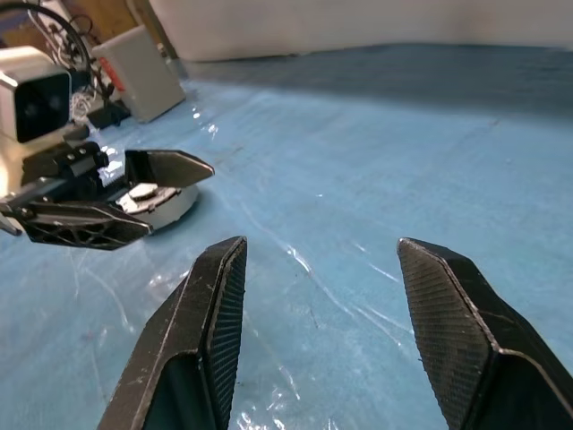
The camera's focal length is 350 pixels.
**What's the distance from my viewpoint to pixel 386,404, in cm? Answer in JSON.**
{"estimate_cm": 18.5}

**quick q: the motor housing at 174,204 farther from cam than pixel 60,377? Answer in JSON.**
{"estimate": true}

**what depth is pixel 39,92 at
I need it in cm. Answer in JSON.**
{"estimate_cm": 20.3}

**Quick one: depth of pixel 46,295, in cm? Answer in JSON.**
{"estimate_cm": 38.7}

**How much more distant from the viewpoint is pixel 179,234 than pixel 267,331, in cm? Answer in JSON.**
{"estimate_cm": 14.5}

**Compute the depth of pixel 359,199 in camera coordinates. I need it in cm. Answer in JSON.**
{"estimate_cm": 32.9}

**Can you estimate how far pixel 60,377 is from the motor housing at 174,204, in cm? Answer in JSON.**
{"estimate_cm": 18.9}

